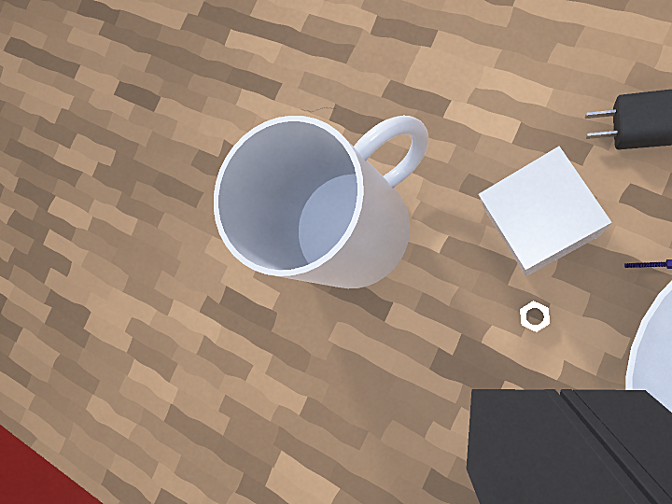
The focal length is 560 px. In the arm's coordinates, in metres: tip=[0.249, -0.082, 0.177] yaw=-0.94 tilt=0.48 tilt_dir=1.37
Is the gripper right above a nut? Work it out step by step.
Nut: pixel (541, 309)
Going straight down, the gripper lands at: (534, 352)
Offset right in the image ~ 0.004 m
Offset up in the image ~ 0.026 m
Image right, in the arm's axes = (cos(yaw), sin(yaw)) = (cos(-0.94), sin(-0.94)) = (0.590, -0.808)
Image up, in the arm's axes = (-sin(yaw), cos(yaw)) = (0.808, 0.590)
Move = offset right * image right + offset up * image up = 0.004 * (0.590, -0.808) + 0.026 * (0.808, 0.590) = (0.023, 0.012) m
Target = tip + move = (0.249, -0.082) + (0.023, 0.012) = (0.272, -0.070) m
Distance to move = sqrt(0.023**2 + 0.012**2) = 0.026 m
Lined up (within 0.02 m)? 0.026 >= 0.02, so no
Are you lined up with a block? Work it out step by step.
Block: pixel (544, 211)
Going straight down, the gripper lands at: (534, 352)
Offset right in the image ~ 0.007 m
Offset up in the image ~ 0.077 m
Image right, in the arm's axes = (cos(yaw), sin(yaw)) = (cos(-0.94), sin(-0.94)) = (0.590, -0.808)
Image up, in the arm's axes = (-sin(yaw), cos(yaw)) = (0.808, 0.590)
Move = offset right * image right + offset up * image up = 0.007 * (0.590, -0.808) + 0.077 * (0.808, 0.590) = (0.066, 0.040) m
Target = tip + move = (0.249, -0.082) + (0.066, 0.040) = (0.315, -0.042) m
Distance to move = sqrt(0.066**2 + 0.040**2) = 0.077 m
Lined up (within 0.02 m)? 0.077 >= 0.02, so no
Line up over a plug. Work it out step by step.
Plug: pixel (638, 120)
Going straight down, the gripper lands at: (534, 352)
Offset right in the image ~ 0.059 m
Offset up in the image ~ 0.130 m
Image right, in the arm's axes = (cos(yaw), sin(yaw)) = (cos(-0.94), sin(-0.94)) = (0.590, -0.808)
Image up, in the arm's axes = (-sin(yaw), cos(yaw)) = (0.808, 0.590)
Move = offset right * image right + offset up * image up = 0.059 * (0.590, -0.808) + 0.130 * (0.808, 0.590) = (0.140, 0.029) m
Target = tip + move = (0.249, -0.082) + (0.140, 0.029) = (0.389, -0.053) m
Distance to move = sqrt(0.140**2 + 0.029**2) = 0.143 m
Lined up before the move (within 0.02 m)? 0.143 >= 0.02, so no
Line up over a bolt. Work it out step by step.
Bolt: pixel (650, 264)
Going straight down, the gripper lands at: (534, 352)
Offset right in the image ~ 0.064 m
Offset up in the image ~ 0.051 m
Image right, in the arm's axes = (cos(yaw), sin(yaw)) = (cos(-0.94), sin(-0.94)) = (0.590, -0.808)
Image up, in the arm's axes = (-sin(yaw), cos(yaw)) = (0.808, 0.590)
Move = offset right * image right + offset up * image up = 0.064 * (0.590, -0.808) + 0.051 * (0.808, 0.590) = (0.079, -0.022) m
Target = tip + move = (0.249, -0.082) + (0.079, -0.022) = (0.328, -0.104) m
Distance to move = sqrt(0.079**2 + (-0.022)**2) = 0.082 m
Lined up before the move (within 0.02 m)? 0.082 >= 0.02, so no
